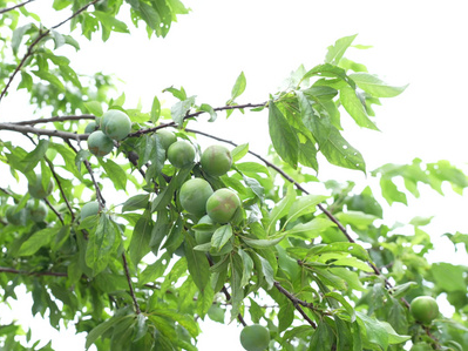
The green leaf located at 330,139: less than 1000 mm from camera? Yes
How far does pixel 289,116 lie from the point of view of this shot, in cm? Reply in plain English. Pixel 289,116 lies at roughly 85.0 cm from the camera.
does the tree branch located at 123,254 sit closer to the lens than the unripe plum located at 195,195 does No
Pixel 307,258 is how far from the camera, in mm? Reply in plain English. The depth of pixel 307,258 is 884 mm.
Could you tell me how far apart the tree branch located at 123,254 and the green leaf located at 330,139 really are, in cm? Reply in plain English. The real-world distance between the tree branch located at 123,254 and the green leaf located at 330,139 is approximately 29.7 cm.
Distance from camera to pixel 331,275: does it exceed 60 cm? Yes
